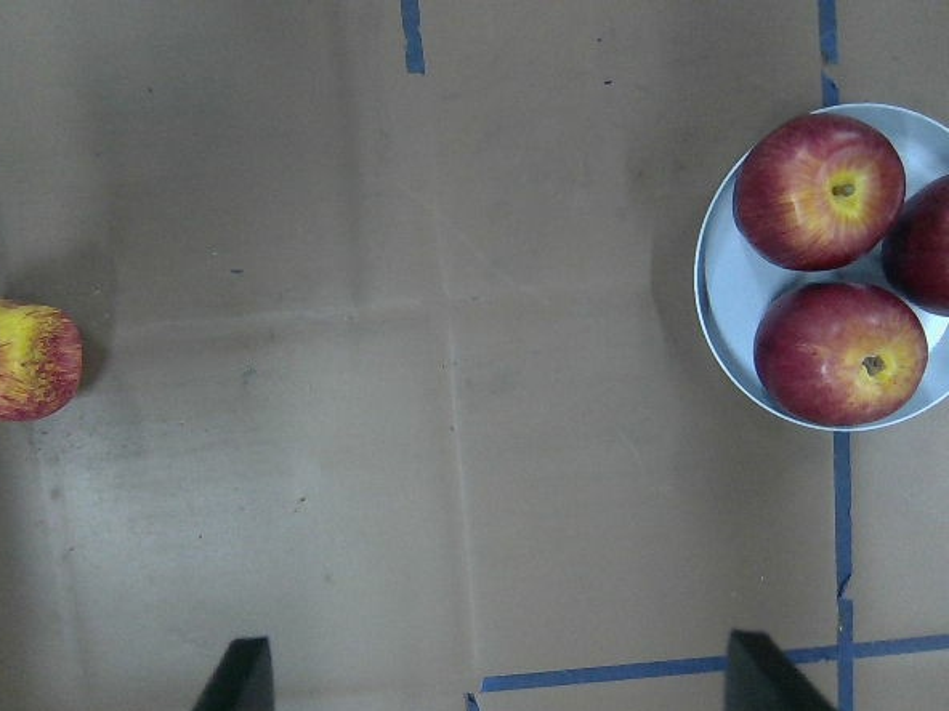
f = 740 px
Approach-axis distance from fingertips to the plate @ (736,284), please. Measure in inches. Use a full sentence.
Along the tool axis, the plate @ (736,284) sits beyond the tool tip by 11.0 in.
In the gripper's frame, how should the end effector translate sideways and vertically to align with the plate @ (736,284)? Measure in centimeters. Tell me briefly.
You'd move 16.0 cm to the right and 9.1 cm up.
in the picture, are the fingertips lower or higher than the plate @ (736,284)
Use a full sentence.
The fingertips are lower in the picture.
